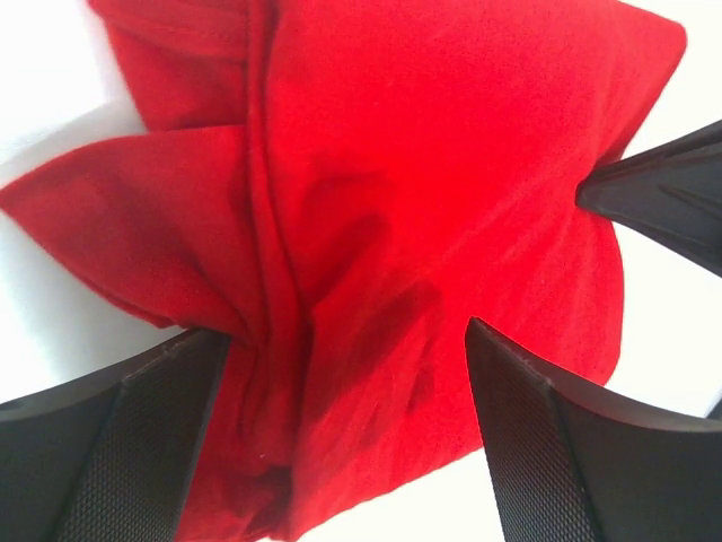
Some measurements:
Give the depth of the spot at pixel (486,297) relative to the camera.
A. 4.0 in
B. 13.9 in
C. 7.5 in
C
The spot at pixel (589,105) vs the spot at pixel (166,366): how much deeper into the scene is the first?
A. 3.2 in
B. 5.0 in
A
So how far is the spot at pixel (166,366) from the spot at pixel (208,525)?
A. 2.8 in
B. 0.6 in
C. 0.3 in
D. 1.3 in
A
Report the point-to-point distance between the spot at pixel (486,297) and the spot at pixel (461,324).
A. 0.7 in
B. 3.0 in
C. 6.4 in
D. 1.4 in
A
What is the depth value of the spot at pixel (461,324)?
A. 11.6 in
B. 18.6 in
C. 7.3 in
C
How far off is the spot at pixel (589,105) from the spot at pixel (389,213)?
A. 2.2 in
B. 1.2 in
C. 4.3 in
C
